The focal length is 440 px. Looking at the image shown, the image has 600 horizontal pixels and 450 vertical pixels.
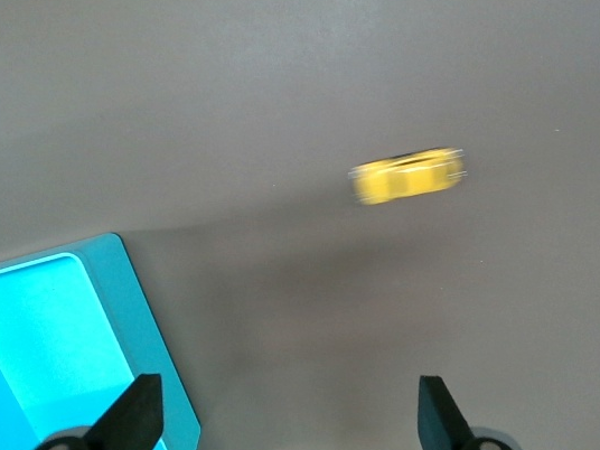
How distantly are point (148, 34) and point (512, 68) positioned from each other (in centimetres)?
39.1

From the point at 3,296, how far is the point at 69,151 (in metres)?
0.209

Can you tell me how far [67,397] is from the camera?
59.4cm

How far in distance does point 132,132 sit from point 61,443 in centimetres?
43.5

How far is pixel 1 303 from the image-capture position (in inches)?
21.94

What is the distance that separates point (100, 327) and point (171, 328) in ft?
0.297

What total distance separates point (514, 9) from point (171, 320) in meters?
0.533

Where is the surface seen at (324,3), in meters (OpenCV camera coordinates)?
(0.025, -0.230, 0.446)

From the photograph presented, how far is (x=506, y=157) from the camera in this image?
1.577ft

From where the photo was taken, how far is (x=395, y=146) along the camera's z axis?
484 mm

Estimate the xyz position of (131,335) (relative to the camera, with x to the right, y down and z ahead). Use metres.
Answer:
(-0.191, 0.125, 0.501)

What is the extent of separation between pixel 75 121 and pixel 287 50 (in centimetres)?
24.9

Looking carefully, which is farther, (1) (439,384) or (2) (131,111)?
(2) (131,111)

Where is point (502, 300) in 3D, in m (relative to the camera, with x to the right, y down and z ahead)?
(0.253, 0.095, 0.530)

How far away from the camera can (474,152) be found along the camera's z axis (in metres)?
0.481

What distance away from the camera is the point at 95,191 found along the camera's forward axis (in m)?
0.515

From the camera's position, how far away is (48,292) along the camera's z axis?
55.0cm

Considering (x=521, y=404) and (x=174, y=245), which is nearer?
(x=174, y=245)

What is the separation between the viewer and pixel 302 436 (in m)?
0.601

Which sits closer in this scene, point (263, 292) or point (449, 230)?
point (449, 230)

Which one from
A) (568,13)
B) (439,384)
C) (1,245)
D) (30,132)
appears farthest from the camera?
(1,245)

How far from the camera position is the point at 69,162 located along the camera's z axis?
1.663 feet

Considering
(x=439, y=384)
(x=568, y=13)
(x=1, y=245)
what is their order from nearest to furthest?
(x=439, y=384) → (x=568, y=13) → (x=1, y=245)
